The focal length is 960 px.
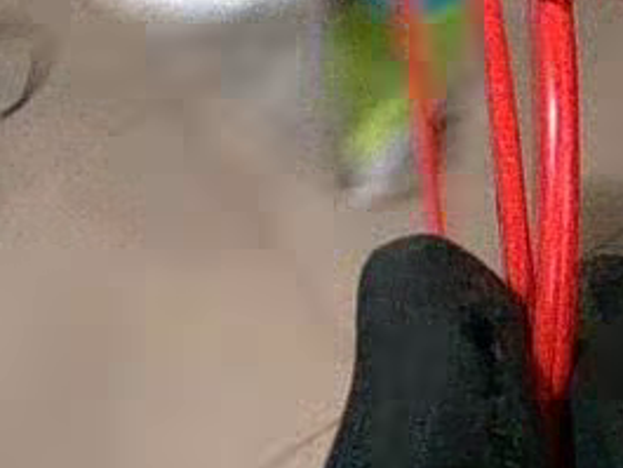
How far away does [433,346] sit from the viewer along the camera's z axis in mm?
72

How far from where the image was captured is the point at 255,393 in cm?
96.2

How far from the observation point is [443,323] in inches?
2.94

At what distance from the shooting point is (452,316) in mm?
75

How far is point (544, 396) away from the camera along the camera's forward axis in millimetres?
70

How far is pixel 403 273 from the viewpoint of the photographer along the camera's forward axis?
0.09 meters

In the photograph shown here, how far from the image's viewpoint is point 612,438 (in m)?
0.06
